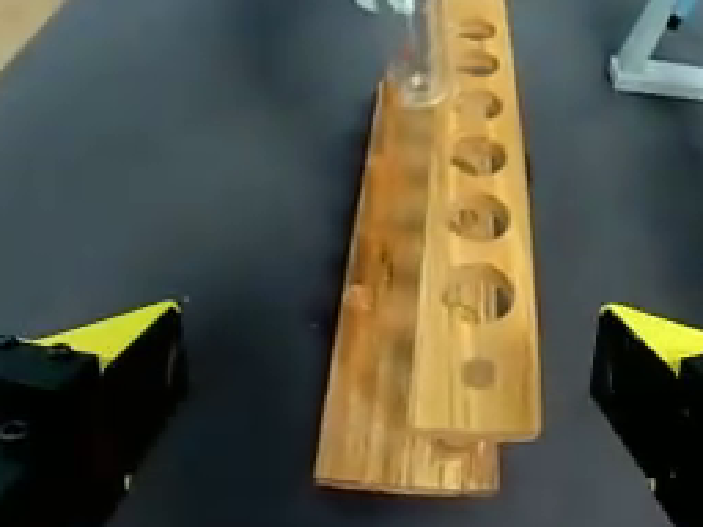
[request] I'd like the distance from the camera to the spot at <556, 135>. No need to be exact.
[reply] 34 centimeters.
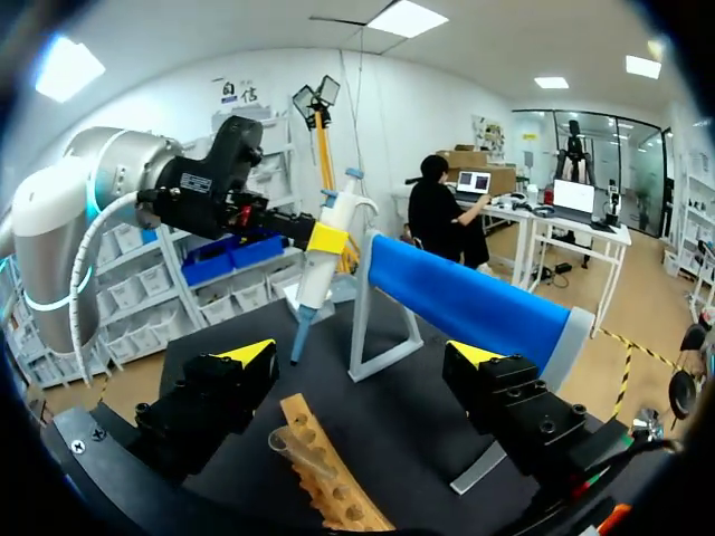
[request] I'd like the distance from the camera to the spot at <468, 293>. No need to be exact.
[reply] 19 centimeters.
